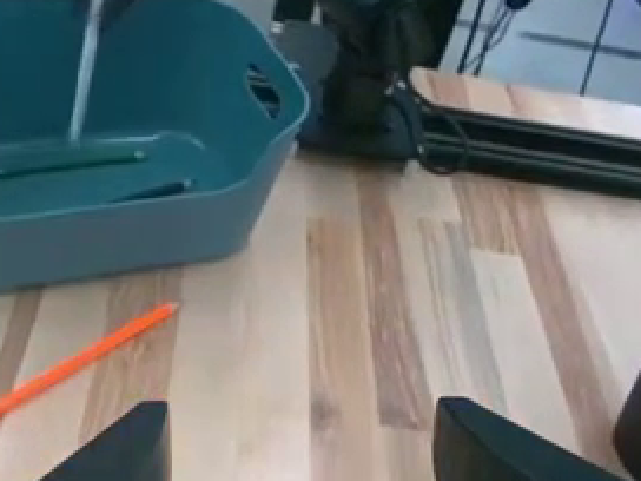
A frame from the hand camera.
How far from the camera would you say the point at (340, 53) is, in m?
around 0.65 metres
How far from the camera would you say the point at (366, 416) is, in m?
around 0.48 metres
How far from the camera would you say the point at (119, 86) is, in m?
around 0.59 metres
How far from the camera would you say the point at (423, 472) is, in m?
around 0.46 metres
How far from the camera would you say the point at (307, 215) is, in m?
around 0.61 metres
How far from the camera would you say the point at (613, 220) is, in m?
around 0.71 metres
